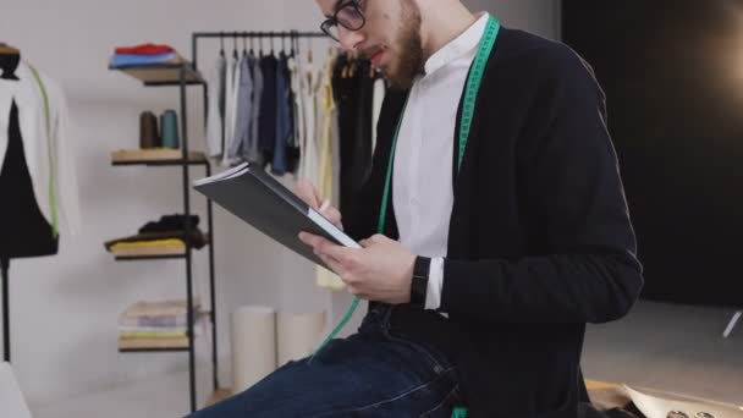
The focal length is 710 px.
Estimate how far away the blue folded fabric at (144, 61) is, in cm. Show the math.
Endpoints: (110, 61), (177, 59)
True span ~ 26.6 cm
Span in pixels = sqrt((177 - 110)**2 + (61 - 59)**2) = 67 px
Depth = focal length * true span / span in pixels = 710 * 26.6 / 67 = 281.9 cm
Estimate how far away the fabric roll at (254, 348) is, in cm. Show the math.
Endpoints: (244, 305), (246, 389)
True span ~ 37.8 cm
Span in pixels = sqrt((246 - 244)**2 + (389 - 305)**2) = 84 px
Depth = focal length * true span / span in pixels = 710 * 37.8 / 84 = 319.5 cm
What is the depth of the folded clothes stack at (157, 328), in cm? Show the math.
Endpoints: (117, 325), (187, 325)
True span ~ 28.9 cm
Span in pixels = 187 - 117 = 70 px
Depth = focal length * true span / span in pixels = 710 * 28.9 / 70 = 293.1 cm
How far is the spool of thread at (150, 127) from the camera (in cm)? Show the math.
Endpoints: (150, 110), (149, 148)
True span ~ 16.3 cm
Span in pixels = sqrt((150 - 149)**2 + (148 - 110)**2) = 38 px
Depth = focal length * true span / span in pixels = 710 * 16.3 / 38 = 304.6 cm
